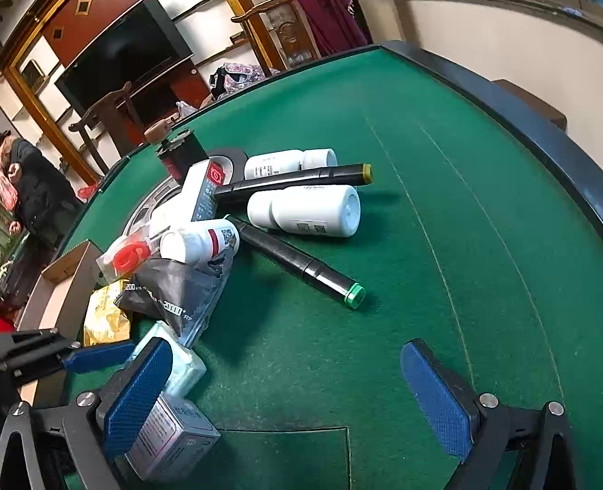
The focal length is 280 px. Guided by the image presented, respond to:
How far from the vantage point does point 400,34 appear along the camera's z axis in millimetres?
1382

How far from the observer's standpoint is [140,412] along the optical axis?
0.07 m

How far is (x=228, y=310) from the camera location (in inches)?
7.29

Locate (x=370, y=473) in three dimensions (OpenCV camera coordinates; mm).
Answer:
(33, 102, 92)

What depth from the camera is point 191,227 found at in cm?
18.1

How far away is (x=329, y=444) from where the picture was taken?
0.11 meters

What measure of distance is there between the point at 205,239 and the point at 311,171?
0.09 meters

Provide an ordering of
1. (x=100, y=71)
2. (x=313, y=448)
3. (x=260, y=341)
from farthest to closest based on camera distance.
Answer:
1. (x=100, y=71)
2. (x=260, y=341)
3. (x=313, y=448)

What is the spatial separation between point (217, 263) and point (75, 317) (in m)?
0.23

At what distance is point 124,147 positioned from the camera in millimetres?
1032

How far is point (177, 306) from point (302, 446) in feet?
0.34

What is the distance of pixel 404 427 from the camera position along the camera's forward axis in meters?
0.10

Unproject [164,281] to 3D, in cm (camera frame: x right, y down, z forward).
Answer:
(-8.7, 2.2, 16.1)

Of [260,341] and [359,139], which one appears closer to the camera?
[260,341]

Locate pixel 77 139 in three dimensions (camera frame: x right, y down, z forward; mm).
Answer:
(-2275, -1134, 2036)

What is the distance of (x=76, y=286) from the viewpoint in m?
0.26

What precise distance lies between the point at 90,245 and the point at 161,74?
2115 mm

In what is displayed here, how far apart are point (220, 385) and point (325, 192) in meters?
0.14

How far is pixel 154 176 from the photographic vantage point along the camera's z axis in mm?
442

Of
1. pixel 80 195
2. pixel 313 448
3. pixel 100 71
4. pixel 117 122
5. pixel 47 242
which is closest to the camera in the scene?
pixel 313 448

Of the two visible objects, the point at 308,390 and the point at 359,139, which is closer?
the point at 308,390

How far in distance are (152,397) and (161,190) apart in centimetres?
36.3

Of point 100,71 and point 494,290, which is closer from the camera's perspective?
point 494,290
